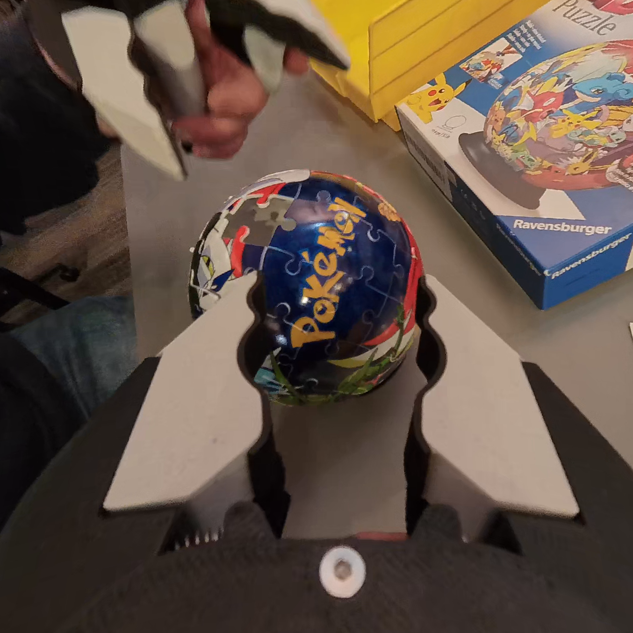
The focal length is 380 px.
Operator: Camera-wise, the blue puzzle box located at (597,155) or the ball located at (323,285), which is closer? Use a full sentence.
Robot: Of the blue puzzle box located at (597,155) and the ball located at (323,285), the lower depth value goes to the ball.
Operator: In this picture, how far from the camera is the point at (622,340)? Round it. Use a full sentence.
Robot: The camera is separated from the point at (622,340) by 0.20 meters.
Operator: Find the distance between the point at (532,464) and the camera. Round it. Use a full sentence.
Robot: From the viewpoint of this photo, the point at (532,464) is 0.07 meters away.
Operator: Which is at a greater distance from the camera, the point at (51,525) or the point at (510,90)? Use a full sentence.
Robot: Of the point at (51,525) and the point at (510,90), the one with the larger depth is the point at (510,90).
